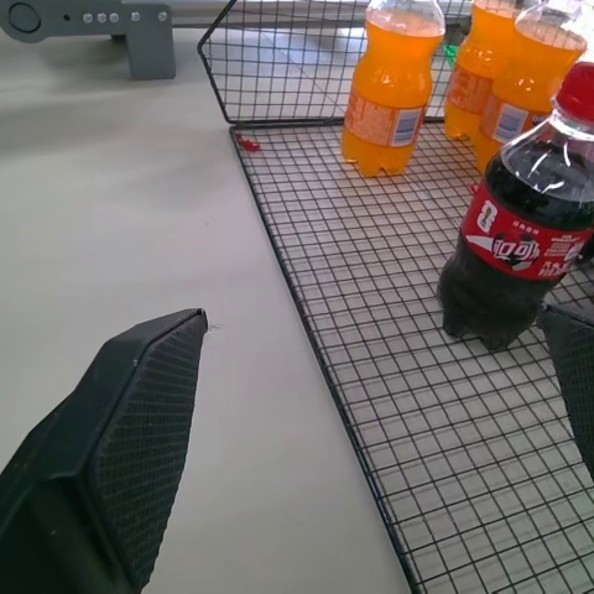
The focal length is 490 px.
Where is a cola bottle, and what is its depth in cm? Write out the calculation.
Pixel: (535, 210)
Endpoints: (482, 179), (593, 229)
Apparent size = sqrt((593 - 482)**2 + (229 - 179)**2) = 122 px
True size ~ 6.1 cm
Depth = focal length * true size / apparent size = 490 * 6.1 / 122 = 24.5 cm
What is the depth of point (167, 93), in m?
0.47
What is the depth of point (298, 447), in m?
0.24
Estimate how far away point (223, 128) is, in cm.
44.2
